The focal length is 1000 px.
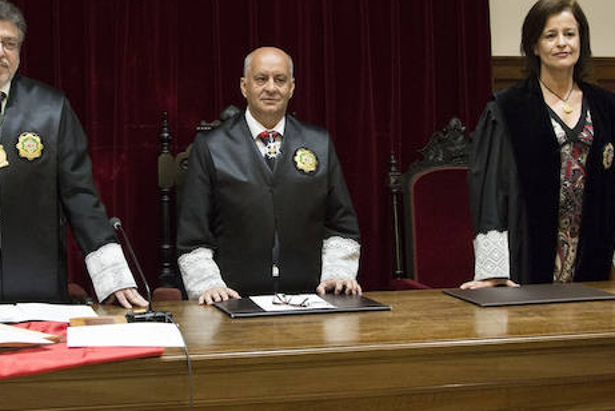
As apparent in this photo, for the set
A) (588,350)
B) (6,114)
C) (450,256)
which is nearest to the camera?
(588,350)

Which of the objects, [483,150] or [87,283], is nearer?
[483,150]

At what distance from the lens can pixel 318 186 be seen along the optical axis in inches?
122

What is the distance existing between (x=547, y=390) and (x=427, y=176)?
1670 millimetres

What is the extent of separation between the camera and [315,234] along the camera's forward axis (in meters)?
3.13

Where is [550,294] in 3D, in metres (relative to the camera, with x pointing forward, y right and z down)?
(2.71, 0.66, 0.24)

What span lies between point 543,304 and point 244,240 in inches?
37.0

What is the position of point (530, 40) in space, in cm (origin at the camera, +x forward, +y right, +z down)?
(297, 66, -49)

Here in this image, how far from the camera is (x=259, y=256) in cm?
307

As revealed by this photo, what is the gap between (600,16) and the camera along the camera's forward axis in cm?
454

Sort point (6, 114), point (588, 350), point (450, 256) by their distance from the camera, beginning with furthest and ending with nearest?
point (450, 256), point (6, 114), point (588, 350)

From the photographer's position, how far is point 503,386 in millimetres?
2248

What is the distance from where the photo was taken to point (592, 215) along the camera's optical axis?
3005 millimetres

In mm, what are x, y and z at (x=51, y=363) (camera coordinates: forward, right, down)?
(1986, -508, 314)

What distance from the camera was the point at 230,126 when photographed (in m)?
3.14

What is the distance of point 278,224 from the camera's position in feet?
10.1

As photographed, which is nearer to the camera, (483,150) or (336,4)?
(483,150)

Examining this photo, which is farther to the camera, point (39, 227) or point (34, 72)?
point (34, 72)

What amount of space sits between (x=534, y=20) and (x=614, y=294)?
0.82 metres

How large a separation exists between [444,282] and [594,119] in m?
1.03

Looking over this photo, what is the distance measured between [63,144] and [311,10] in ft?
5.08

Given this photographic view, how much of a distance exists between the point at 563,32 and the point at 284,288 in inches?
44.3

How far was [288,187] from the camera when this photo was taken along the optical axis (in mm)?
3077
